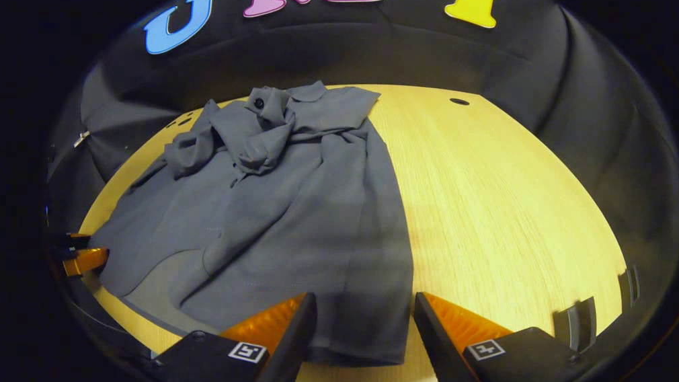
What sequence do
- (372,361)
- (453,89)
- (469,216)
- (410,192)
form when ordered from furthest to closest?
(453,89) > (410,192) > (469,216) > (372,361)

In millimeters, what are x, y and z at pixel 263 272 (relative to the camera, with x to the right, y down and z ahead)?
(-62, 71, 152)

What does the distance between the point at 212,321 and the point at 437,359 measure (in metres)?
0.159

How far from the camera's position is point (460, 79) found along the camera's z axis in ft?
1.614

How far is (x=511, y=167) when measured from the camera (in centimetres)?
23.0

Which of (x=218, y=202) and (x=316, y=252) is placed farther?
(x=218, y=202)

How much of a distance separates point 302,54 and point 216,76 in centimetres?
29.1

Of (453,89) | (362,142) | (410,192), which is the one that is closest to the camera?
(410,192)

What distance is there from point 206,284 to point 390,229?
168 mm

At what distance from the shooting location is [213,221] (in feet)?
0.663

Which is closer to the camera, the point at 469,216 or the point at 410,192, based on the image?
the point at 469,216

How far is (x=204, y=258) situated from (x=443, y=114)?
0.456 m

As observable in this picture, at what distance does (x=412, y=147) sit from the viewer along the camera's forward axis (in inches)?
10.85

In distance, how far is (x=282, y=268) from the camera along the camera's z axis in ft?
0.504

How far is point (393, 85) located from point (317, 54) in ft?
0.800

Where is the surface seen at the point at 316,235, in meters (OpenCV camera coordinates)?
(-0.020, 0.041, 0.174)

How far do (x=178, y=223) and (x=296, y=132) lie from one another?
0.684 ft

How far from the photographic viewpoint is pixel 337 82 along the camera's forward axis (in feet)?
1.870

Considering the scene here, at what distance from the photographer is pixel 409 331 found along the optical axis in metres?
0.109

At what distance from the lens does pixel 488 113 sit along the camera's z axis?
15.34 inches

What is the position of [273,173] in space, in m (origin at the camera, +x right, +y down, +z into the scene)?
(-0.078, -0.024, 0.249)

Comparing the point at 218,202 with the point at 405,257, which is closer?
the point at 405,257

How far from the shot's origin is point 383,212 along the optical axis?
0.182 m
